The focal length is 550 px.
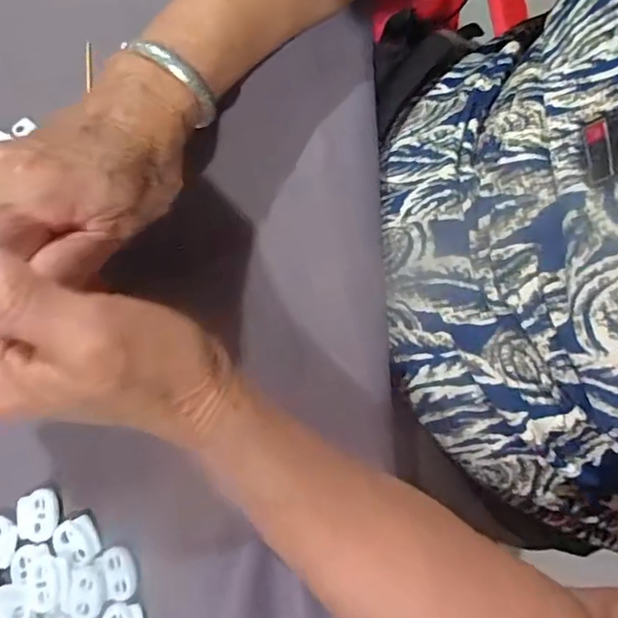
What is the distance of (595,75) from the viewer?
234 mm

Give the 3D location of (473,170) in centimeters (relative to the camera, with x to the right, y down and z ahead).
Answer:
(8.5, -7.7, 29.5)

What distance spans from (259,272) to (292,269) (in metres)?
0.019

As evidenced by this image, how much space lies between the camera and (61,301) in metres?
0.171

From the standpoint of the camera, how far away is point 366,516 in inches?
9.41

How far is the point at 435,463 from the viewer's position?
405mm

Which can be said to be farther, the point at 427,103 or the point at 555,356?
the point at 427,103

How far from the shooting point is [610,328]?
0.745 ft

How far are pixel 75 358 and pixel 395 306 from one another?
20.3 cm

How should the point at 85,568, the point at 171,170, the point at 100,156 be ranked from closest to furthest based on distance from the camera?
1. the point at 100,156
2. the point at 171,170
3. the point at 85,568

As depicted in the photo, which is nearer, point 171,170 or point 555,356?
point 171,170

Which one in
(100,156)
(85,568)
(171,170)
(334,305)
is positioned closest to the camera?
(100,156)

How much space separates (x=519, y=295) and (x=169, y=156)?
17.7 centimetres

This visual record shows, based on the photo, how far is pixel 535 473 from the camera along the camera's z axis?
337 millimetres

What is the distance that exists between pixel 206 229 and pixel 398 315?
124 millimetres

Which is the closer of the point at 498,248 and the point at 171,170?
the point at 171,170

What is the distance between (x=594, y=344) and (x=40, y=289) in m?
0.208

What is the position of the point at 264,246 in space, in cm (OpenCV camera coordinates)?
(-2.6, -3.8, 30.5)

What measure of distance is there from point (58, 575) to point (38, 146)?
0.193 meters

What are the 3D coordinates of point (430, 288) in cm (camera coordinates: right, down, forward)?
(6.5, -1.6, 31.5)

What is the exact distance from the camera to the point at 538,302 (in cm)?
27.6

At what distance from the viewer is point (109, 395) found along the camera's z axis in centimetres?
18.6

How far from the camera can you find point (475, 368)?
30.8 centimetres
